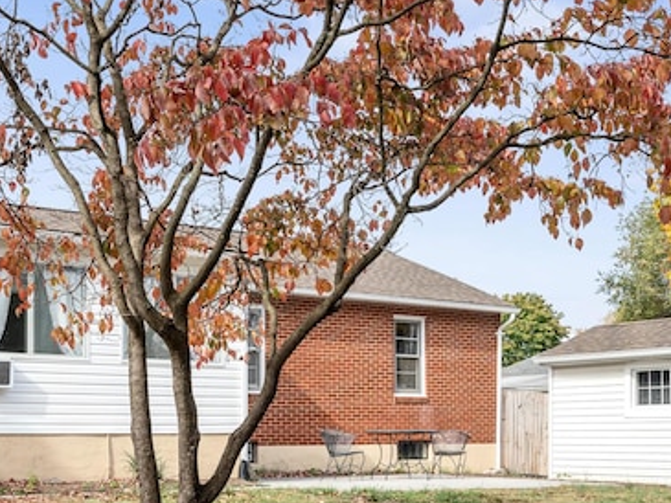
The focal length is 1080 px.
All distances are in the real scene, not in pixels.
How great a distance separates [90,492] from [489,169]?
23.8 ft

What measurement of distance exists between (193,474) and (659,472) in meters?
15.5

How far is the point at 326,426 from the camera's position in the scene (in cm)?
1823

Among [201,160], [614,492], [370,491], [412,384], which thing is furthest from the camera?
[412,384]

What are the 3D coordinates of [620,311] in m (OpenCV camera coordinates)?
(10.42, 2.22, 40.51)

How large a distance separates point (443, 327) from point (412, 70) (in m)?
13.4

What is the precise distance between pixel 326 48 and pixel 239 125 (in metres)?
1.26

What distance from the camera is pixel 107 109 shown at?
6763mm

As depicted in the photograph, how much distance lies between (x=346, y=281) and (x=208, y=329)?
3243mm

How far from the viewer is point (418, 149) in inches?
285

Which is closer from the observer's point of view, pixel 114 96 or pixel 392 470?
pixel 114 96

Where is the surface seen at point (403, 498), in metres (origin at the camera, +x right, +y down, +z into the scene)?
(0.81, 2.94, 12.81)

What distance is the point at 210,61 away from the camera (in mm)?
5607

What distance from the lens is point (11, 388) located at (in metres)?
13.8

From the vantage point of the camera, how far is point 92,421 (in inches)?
574

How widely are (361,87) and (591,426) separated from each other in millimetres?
15808

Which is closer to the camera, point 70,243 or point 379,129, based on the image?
point 379,129

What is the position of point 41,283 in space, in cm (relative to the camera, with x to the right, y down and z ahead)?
(-399, 43, 1440)

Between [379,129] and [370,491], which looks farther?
[370,491]

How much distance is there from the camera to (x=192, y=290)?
5882 mm

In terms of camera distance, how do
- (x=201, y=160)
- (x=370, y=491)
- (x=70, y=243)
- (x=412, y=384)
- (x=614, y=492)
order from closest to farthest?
(x=201, y=160) → (x=70, y=243) → (x=370, y=491) → (x=614, y=492) → (x=412, y=384)

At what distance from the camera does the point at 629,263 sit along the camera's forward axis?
3991 cm

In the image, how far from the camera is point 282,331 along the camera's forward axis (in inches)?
675
